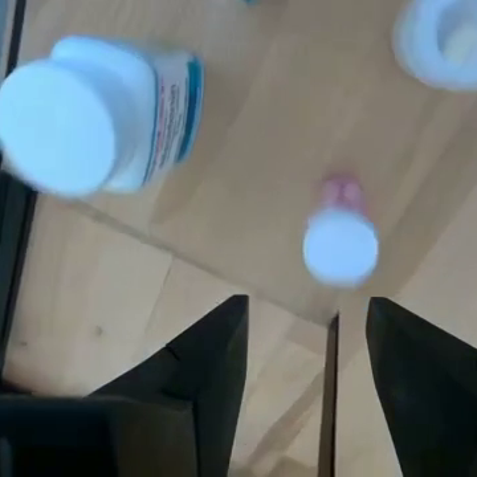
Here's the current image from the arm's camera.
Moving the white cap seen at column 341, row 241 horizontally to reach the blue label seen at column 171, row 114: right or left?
left
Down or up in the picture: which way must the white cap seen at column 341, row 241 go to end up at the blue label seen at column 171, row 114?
up
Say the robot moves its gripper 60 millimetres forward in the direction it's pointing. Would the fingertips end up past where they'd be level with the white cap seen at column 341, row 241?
yes
